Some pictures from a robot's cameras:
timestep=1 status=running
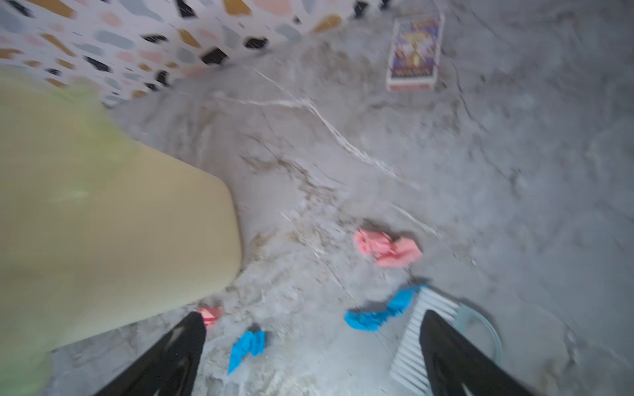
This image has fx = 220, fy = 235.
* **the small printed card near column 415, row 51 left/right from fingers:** Right: 14.0 cm
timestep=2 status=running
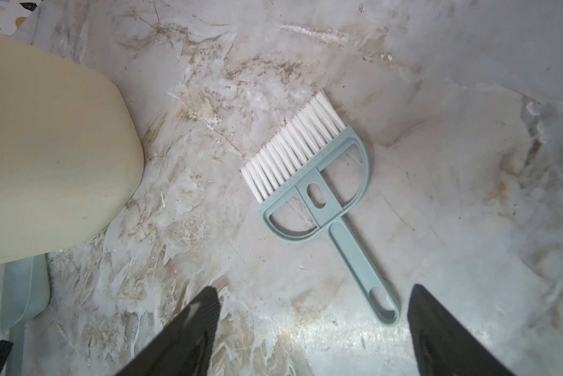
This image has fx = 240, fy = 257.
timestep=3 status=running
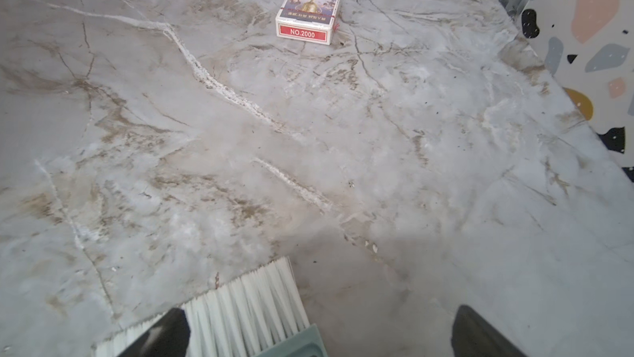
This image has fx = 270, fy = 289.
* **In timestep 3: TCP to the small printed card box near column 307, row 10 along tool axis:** 26.7 cm
